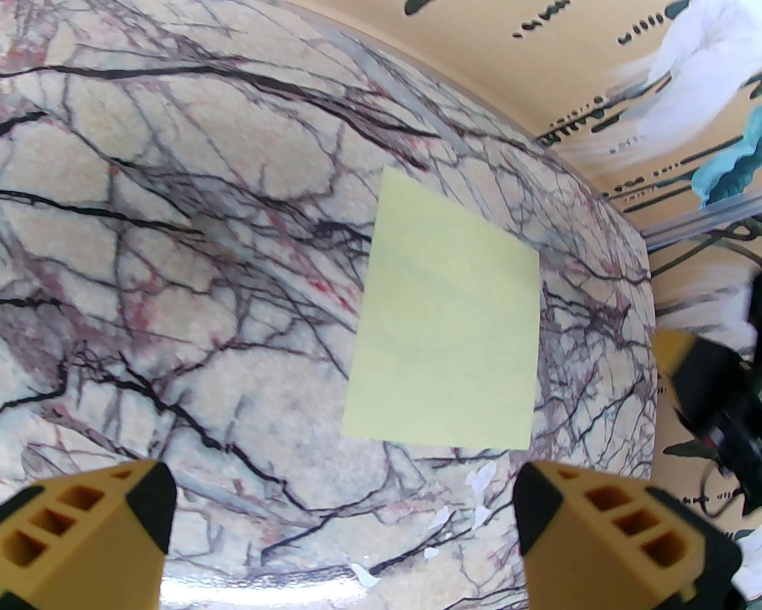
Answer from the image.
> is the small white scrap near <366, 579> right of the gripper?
Yes.
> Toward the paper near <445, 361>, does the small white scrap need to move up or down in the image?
up
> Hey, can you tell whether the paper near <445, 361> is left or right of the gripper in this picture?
right
